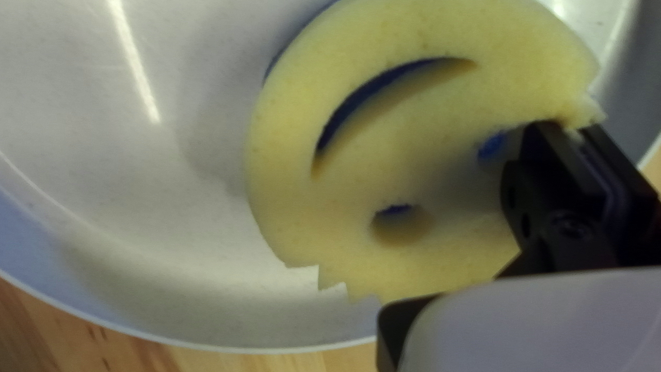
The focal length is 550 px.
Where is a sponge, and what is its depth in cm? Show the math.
Position in the image: (401, 166)
Opposite edges: (282, 53), (497, 187)
Apparent span = √((497 - 282)² + (187 - 53)²) = 253 px
True span ≈ 7.1 cm
Distance = focal length × true span / apparent span = 550 × 7.1 / 253 = 15.4 cm
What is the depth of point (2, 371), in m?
0.221
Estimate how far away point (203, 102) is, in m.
0.177
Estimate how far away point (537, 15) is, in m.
0.135
